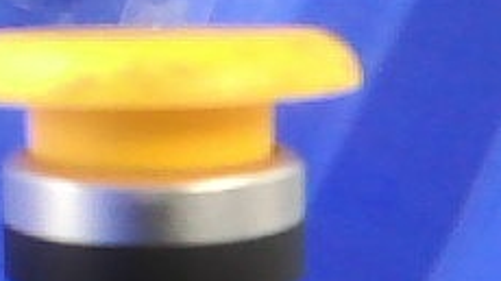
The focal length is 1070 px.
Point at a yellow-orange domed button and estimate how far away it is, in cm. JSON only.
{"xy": [125, 103], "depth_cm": 9.4}
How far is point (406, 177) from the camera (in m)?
0.375
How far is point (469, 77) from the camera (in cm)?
38.9
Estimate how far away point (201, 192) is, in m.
0.097
